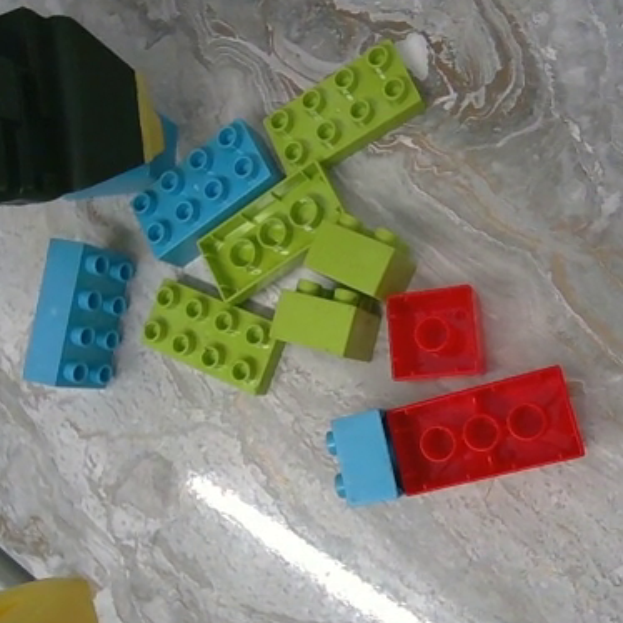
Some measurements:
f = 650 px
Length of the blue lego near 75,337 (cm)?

~6.1cm

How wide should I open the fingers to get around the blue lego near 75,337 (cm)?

~3.5cm

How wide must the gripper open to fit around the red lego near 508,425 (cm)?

~3.1cm

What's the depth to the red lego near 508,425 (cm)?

~22.5cm

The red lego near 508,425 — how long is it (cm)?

~6.4cm

